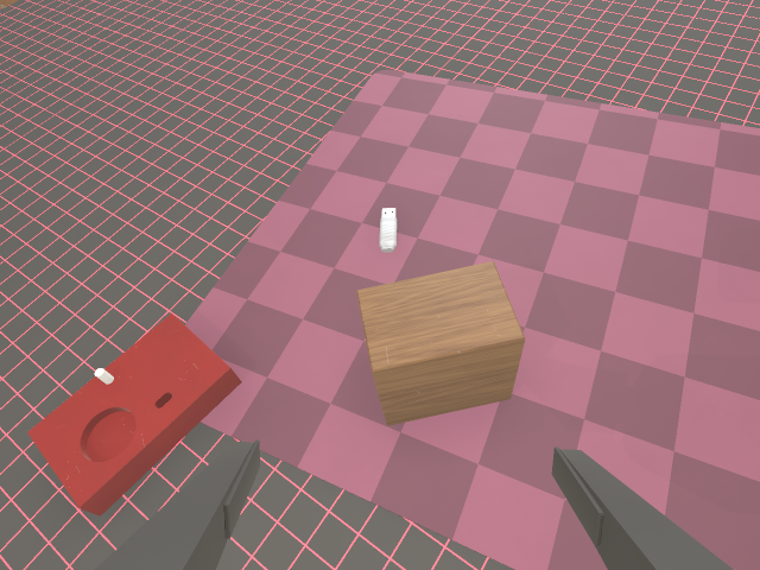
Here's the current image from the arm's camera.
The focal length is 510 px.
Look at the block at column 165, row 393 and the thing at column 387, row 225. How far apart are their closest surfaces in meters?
0.151

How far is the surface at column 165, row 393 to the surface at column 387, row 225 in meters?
0.215

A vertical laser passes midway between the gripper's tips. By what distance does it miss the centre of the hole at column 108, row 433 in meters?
0.215

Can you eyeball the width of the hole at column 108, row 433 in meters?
0.036

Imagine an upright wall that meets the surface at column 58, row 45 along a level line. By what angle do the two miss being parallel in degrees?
90

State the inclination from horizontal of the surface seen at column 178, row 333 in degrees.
0

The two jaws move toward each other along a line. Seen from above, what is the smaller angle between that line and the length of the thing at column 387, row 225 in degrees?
89

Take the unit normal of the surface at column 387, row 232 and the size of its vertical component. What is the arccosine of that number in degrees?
1

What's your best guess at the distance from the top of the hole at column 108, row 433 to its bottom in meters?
0.007

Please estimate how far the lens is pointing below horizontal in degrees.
54

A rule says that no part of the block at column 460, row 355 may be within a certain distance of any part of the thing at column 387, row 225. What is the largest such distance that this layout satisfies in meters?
0.089

